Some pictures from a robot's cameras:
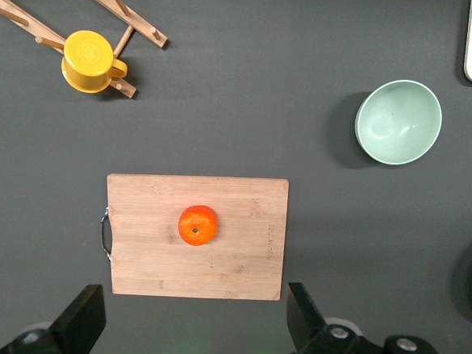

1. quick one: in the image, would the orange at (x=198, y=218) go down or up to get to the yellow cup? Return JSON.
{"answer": "up"}
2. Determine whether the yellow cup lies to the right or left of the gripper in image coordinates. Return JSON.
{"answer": "left"}
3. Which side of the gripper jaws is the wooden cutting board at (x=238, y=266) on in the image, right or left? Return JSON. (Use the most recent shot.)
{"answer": "right"}
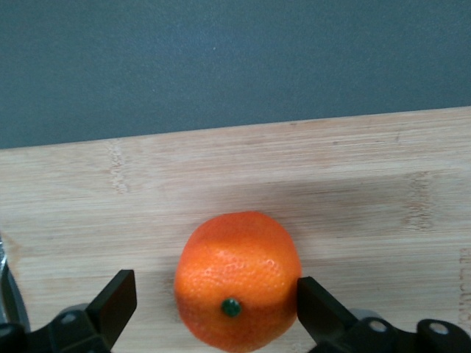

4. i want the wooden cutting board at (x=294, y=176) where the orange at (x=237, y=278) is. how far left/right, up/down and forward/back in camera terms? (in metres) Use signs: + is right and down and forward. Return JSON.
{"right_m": -0.035, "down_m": 0.046, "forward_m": -0.045}
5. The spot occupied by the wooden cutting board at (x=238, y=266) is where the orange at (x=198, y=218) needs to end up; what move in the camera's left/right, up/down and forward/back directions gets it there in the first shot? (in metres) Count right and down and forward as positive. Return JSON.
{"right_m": 0.072, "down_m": 0.099, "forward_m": 0.072}
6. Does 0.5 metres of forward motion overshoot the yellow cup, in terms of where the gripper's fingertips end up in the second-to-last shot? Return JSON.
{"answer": true}
